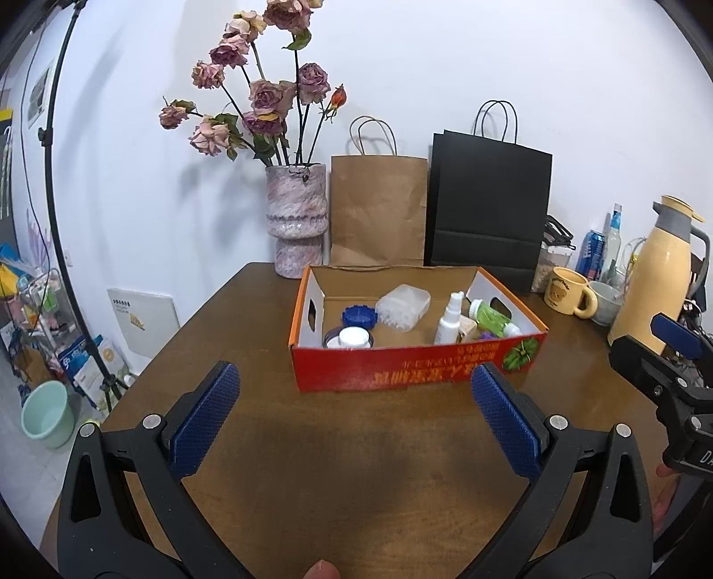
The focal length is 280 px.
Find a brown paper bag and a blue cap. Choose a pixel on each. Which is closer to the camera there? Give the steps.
Brown paper bag: at (377, 204), depth: about 54.0 cm
Blue cap: at (362, 316), depth: about 41.0 cm
Depths: 41.0 < 54.0
Closer to the camera: blue cap
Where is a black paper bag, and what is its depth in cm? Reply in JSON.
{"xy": [489, 188], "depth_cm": 46.2}
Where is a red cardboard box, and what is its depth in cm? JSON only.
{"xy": [402, 358], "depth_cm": 27.7}
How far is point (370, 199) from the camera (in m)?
0.540
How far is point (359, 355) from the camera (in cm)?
26.9
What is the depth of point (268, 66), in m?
0.468
